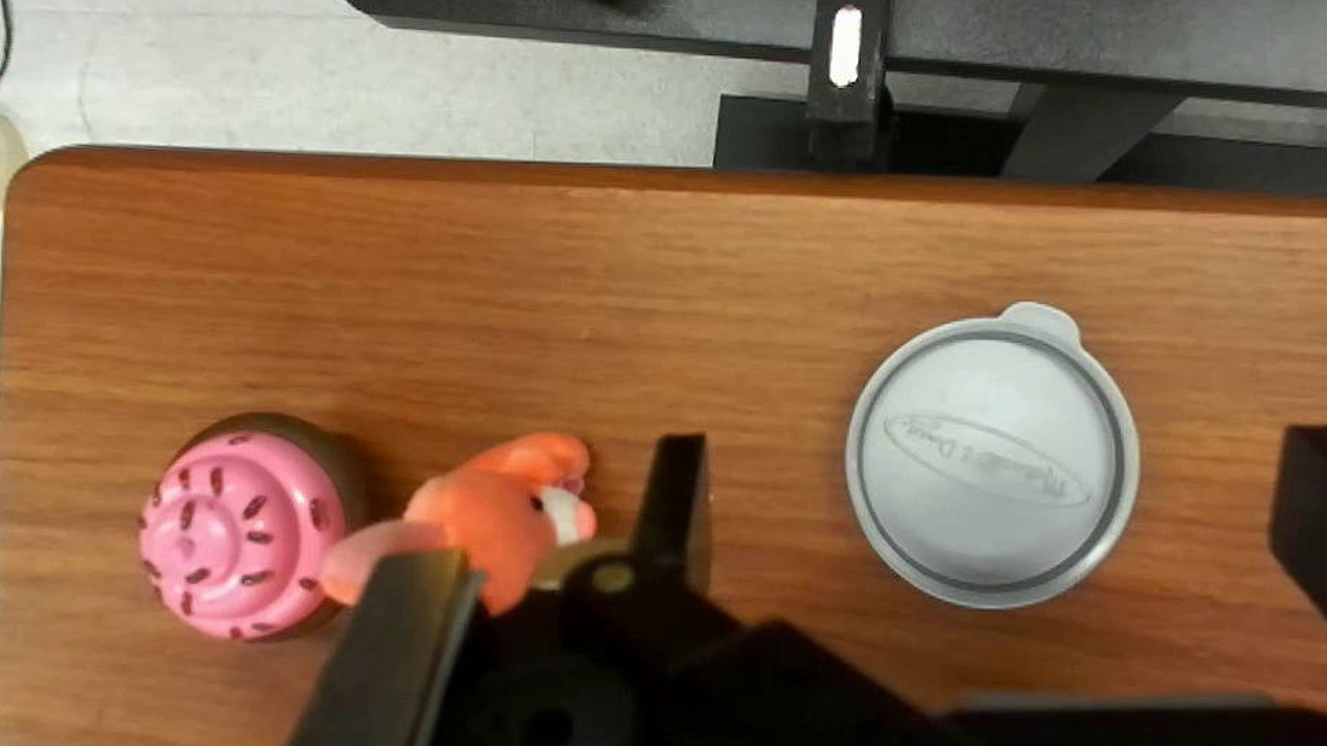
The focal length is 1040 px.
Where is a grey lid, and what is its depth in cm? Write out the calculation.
Pixel: (989, 429)
Edge pixels: (951, 323), (1033, 602)
Size in the image = sqrt((1033 - 951)^2 + (602 - 323)^2) = 291 px
Real size ≈ 6.8 cm
Distance = focal length * real size / size in the image = 1040 * 6.8 / 291 = 24.3 cm
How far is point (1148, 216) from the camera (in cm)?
25.2
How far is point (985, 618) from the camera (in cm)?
25.3
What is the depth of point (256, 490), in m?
0.220
